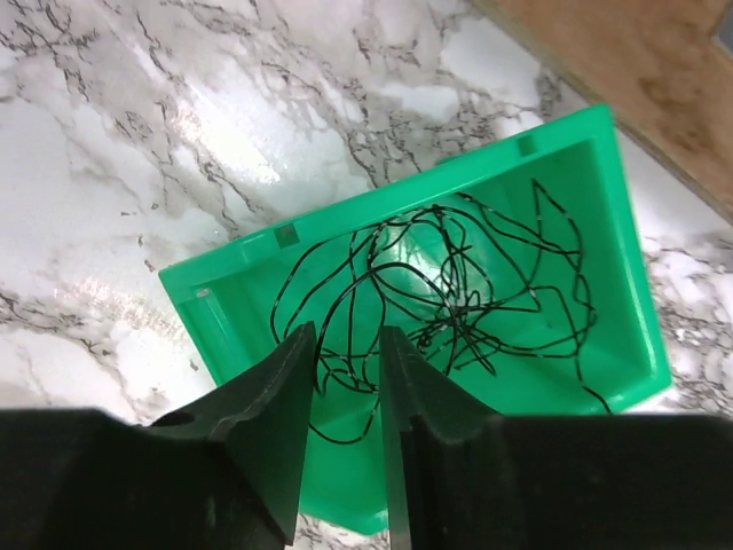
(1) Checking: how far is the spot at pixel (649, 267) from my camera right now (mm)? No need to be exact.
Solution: Maybe 266 millimeters.
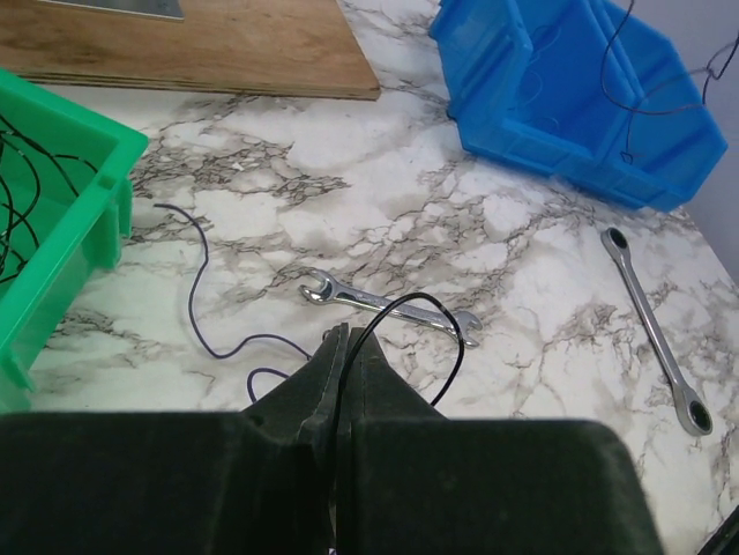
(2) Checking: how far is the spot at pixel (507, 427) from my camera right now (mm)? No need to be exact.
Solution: Maybe 33 millimeters.
